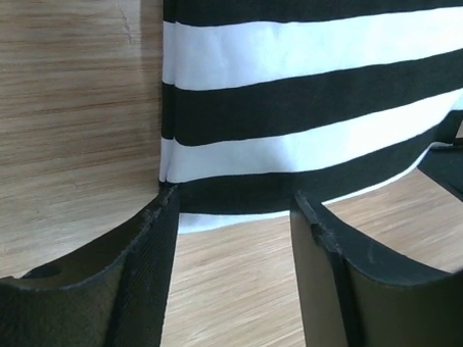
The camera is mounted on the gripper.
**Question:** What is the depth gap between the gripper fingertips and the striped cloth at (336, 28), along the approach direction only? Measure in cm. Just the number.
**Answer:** 3.6

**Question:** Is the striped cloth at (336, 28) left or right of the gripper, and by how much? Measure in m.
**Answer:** 0.035 to the right

